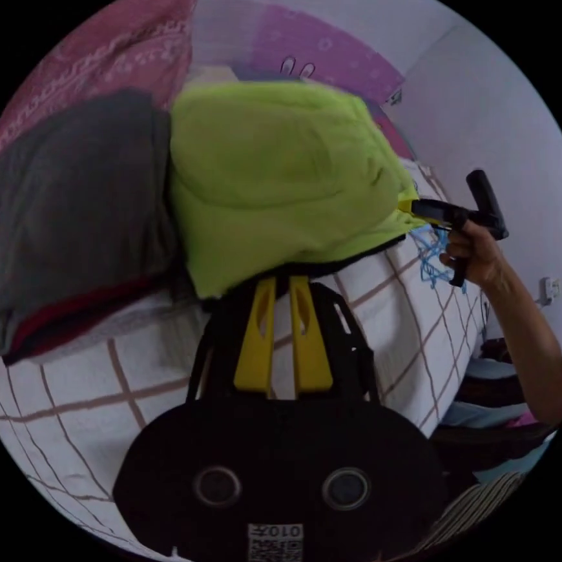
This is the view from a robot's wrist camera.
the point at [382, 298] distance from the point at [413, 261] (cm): 20.4
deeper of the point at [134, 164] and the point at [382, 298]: point at [382, 298]
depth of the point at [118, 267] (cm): 6.7
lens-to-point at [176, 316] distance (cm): 22.0
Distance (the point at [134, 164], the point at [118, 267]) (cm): 7.1
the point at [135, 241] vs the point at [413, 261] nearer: point at [135, 241]
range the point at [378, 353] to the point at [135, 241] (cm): 39.2
